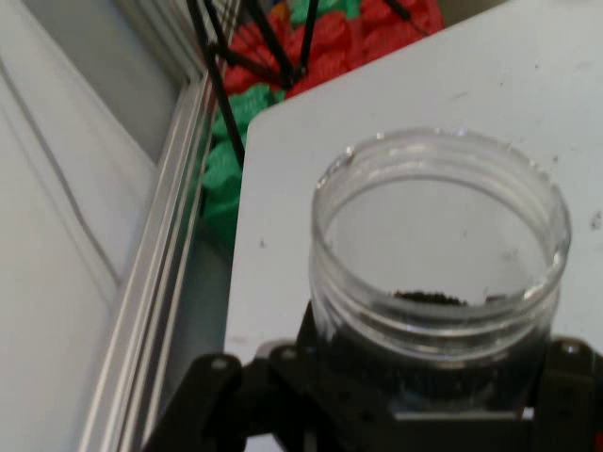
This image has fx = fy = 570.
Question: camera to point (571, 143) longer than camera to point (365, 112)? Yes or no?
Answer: no

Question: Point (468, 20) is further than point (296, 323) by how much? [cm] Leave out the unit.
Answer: 22.3

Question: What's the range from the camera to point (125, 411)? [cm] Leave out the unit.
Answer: 60.4

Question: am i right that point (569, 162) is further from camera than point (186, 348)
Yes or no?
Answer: no

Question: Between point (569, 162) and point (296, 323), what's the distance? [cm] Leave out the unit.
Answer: 29.4

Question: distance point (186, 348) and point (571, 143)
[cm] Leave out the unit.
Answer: 58.2

